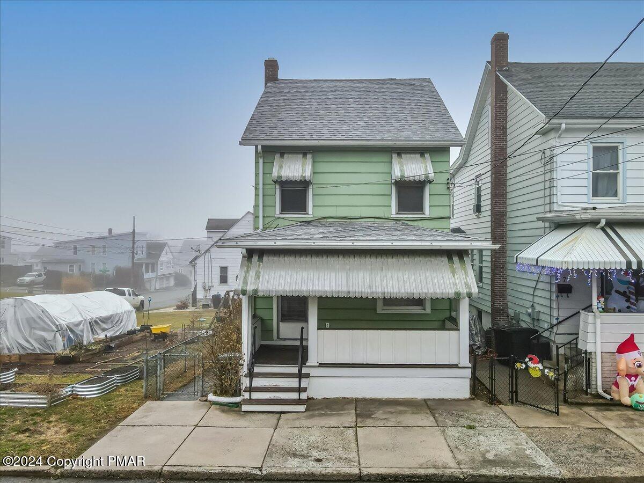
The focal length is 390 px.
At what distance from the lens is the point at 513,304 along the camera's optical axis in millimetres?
13938

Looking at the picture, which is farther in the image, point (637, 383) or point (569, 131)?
point (569, 131)

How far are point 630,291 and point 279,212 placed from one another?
32.6 ft

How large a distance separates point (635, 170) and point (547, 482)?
368 inches

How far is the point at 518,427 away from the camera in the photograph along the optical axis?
7430 millimetres

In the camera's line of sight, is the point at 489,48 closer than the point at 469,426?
No

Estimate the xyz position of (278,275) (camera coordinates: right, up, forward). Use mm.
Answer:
(-1026, -800, 9062)

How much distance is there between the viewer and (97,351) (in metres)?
16.0

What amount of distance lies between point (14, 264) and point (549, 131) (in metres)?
80.3

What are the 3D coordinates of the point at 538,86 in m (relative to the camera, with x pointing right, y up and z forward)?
(7.41, 5.30, 13.23)

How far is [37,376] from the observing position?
12.9m

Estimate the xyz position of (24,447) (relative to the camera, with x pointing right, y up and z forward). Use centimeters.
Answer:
(-553, -383, 720)

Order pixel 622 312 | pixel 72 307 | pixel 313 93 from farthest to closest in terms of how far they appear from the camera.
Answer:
pixel 72 307 > pixel 313 93 > pixel 622 312

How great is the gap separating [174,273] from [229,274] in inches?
1533

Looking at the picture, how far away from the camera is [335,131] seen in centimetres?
1136

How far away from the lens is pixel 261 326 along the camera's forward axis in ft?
36.0

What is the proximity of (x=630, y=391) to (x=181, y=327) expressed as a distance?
20.9m

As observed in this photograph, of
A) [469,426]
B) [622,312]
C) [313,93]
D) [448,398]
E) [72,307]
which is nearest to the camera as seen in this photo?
[469,426]

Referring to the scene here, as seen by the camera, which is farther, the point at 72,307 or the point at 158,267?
the point at 158,267

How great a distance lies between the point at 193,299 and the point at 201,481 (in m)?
29.8

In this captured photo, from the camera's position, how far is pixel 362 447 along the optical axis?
6.72 meters

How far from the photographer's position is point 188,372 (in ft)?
40.7

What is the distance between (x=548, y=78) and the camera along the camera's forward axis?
1407cm
